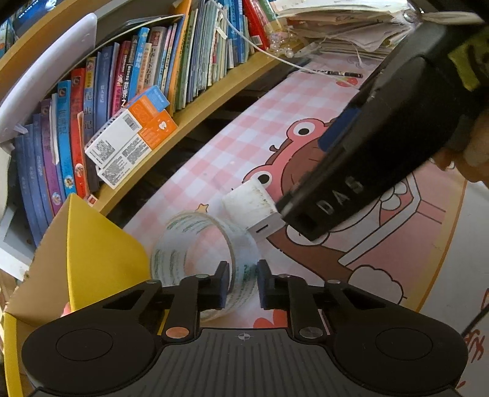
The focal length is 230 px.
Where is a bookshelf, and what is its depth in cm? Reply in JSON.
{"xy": [187, 119], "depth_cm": 34.3}
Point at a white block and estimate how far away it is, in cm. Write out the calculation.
Location: (250, 207)
Endpoints: (237, 187), (269, 235)
Apparent size = √((269 - 237)² + (235 - 187)²) = 58 px
True size ≈ 5.5 cm
Distance from the camera = focal length × true size / apparent size = 230 × 5.5 / 58 = 21.8 cm
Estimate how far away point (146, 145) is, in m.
0.320
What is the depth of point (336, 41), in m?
0.332
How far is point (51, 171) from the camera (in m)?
0.273
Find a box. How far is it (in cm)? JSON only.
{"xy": [136, 130], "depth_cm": 29.8}
